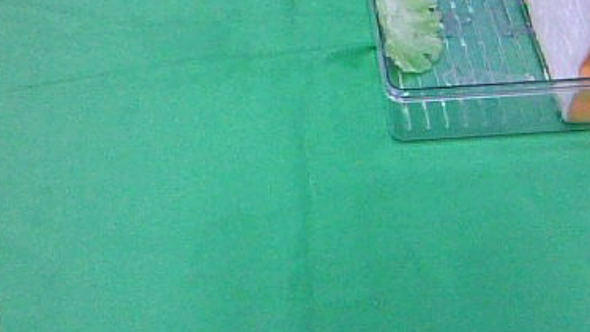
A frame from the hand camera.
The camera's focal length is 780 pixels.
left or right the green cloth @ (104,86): Left
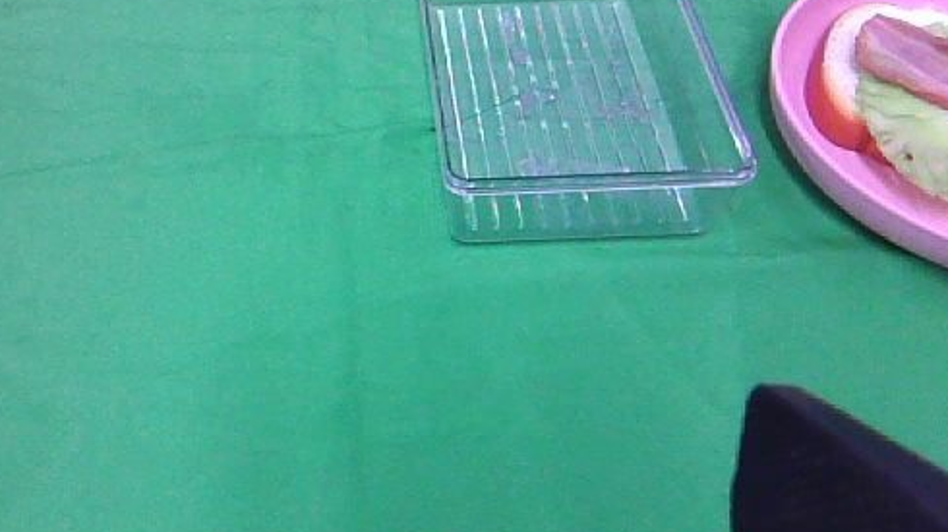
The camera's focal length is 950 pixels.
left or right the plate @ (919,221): Right
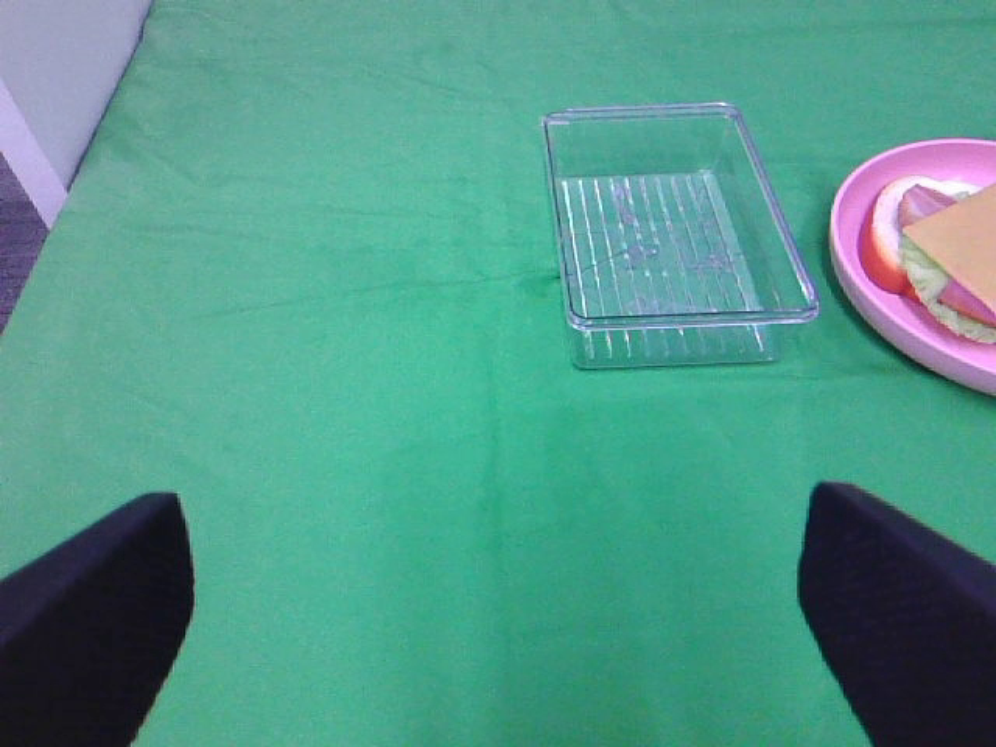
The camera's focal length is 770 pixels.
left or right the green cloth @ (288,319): Left
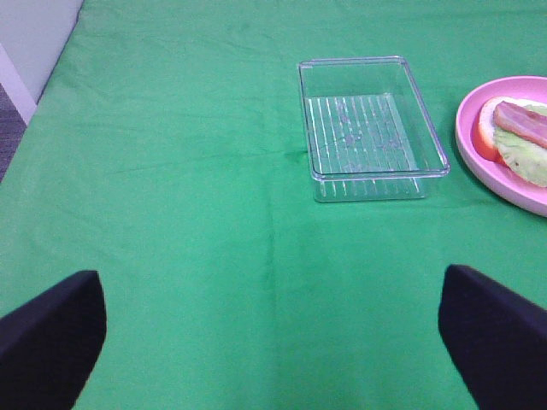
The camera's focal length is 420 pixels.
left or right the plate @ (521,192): Right
